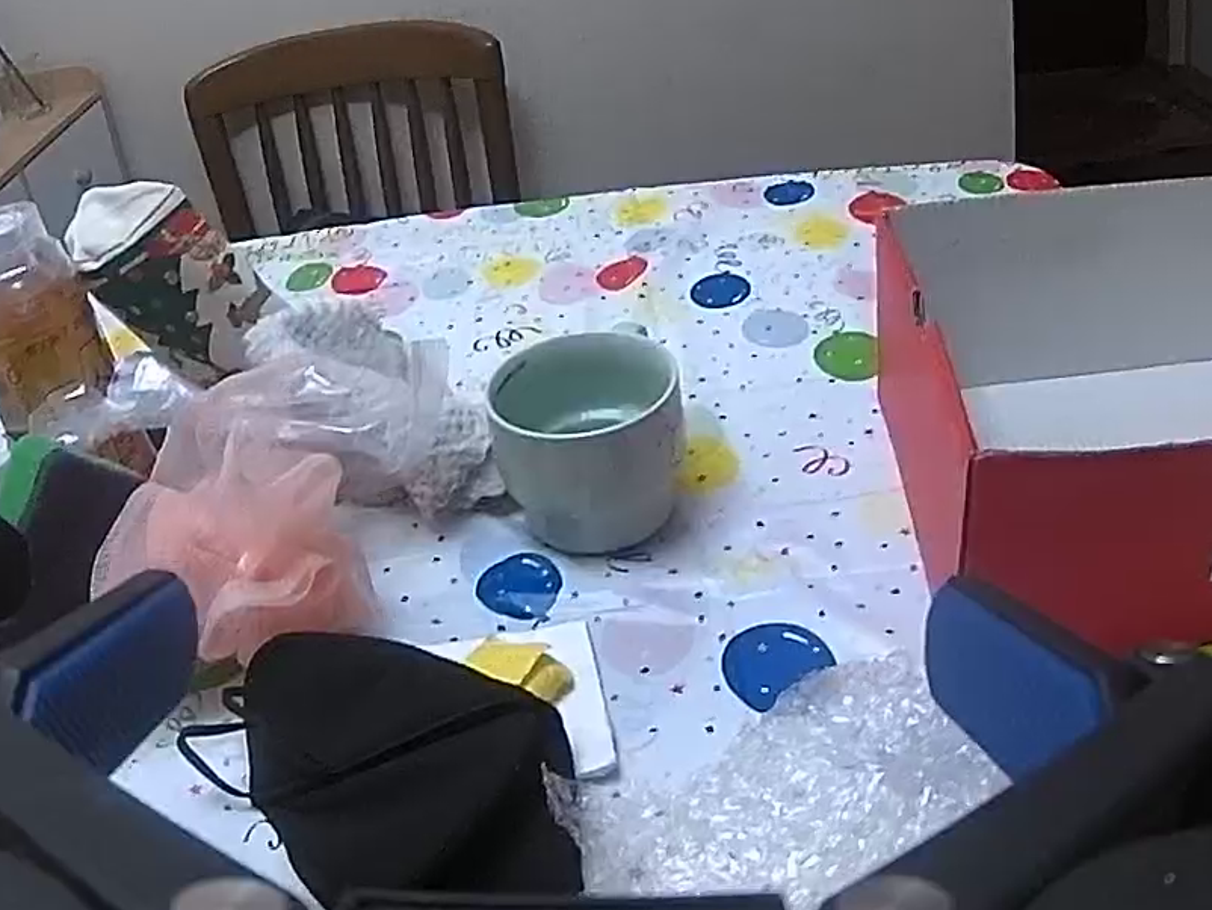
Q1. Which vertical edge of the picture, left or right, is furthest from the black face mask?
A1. right

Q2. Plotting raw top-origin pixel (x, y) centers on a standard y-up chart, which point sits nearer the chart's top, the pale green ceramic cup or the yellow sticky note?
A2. the yellow sticky note

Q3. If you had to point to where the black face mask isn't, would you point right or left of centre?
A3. right

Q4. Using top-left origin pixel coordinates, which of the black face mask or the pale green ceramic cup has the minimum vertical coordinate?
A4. the pale green ceramic cup

